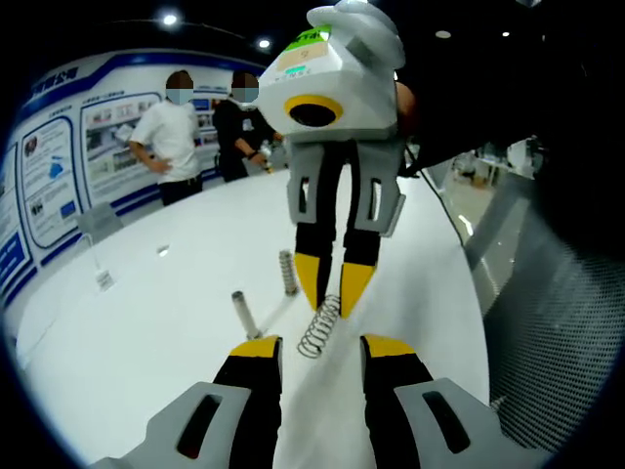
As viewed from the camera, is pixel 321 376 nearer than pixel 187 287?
Yes

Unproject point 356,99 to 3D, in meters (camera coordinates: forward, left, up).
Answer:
(0.073, -0.017, 0.060)

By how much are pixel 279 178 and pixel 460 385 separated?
1.129m

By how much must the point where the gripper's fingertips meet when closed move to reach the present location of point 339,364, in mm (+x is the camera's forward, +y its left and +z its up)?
(39, -15, -49)

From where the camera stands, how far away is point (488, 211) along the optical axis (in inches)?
9.78

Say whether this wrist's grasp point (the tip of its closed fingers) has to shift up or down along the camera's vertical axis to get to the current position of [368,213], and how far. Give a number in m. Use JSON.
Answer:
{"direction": "up", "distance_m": 0.075}

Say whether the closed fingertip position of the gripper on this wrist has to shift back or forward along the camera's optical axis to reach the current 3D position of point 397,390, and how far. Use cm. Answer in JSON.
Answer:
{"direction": "back", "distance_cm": 6.3}

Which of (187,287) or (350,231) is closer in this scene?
(350,231)

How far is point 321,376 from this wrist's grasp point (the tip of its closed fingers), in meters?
0.062

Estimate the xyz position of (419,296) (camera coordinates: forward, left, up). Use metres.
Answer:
(0.220, -0.122, -0.067)

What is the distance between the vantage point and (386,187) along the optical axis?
4.66 inches

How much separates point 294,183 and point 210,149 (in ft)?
8.257

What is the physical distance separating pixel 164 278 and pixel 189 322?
5.56 inches

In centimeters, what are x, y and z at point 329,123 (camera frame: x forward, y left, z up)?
(9.2, -0.6, 5.9)

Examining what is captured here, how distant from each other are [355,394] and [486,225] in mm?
308

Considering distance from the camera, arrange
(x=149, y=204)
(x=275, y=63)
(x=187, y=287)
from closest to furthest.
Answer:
1. (x=275, y=63)
2. (x=187, y=287)
3. (x=149, y=204)

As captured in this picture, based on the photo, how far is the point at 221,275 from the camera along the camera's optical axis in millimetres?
289

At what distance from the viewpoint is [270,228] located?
1.442 ft

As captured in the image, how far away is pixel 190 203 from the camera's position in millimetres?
798

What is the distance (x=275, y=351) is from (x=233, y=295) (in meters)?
0.088

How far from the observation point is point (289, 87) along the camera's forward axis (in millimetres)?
70

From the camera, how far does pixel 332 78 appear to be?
63 mm

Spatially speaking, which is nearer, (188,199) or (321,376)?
(321,376)

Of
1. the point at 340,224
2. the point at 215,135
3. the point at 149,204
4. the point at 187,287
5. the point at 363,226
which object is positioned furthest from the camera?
the point at 215,135

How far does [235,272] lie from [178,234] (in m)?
0.310

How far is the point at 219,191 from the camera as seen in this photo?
37.04 inches

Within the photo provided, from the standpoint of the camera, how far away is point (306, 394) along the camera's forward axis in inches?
5.15
